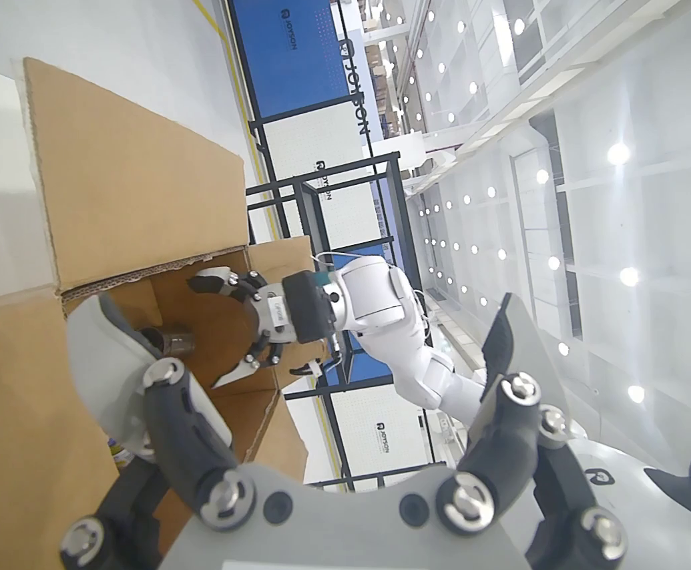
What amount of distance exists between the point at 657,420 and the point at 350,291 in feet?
17.125

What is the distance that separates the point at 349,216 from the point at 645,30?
3627 mm

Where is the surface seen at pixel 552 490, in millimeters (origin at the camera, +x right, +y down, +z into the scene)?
(48, 48, 71)

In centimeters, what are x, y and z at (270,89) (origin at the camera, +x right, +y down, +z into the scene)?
(-70.1, -182.9, 293.7)

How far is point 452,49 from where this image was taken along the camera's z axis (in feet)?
16.602

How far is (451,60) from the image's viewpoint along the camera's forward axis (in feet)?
16.963

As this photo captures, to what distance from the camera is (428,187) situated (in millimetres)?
6869

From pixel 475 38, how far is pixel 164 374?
587.1 cm

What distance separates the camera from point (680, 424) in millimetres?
3318

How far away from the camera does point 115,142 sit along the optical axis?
194 mm

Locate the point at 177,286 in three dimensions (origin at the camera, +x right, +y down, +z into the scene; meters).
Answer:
(-0.245, 0.001, 0.462)

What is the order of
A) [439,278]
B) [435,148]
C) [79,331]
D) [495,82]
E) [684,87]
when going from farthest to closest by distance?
1. [439,278]
2. [435,148]
3. [495,82]
4. [684,87]
5. [79,331]

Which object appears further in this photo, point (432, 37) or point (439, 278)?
point (439, 278)

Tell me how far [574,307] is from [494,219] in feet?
6.447

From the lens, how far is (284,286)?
30.7 centimetres

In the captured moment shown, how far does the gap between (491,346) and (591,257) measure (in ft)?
16.792

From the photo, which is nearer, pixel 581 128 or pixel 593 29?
pixel 593 29

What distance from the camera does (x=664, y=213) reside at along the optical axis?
10.172 feet

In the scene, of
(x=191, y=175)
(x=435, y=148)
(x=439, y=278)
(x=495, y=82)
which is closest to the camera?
(x=191, y=175)

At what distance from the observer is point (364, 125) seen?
9.624 ft

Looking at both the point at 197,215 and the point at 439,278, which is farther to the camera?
the point at 439,278

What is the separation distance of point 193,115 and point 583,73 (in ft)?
14.560

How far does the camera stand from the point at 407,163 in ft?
18.824
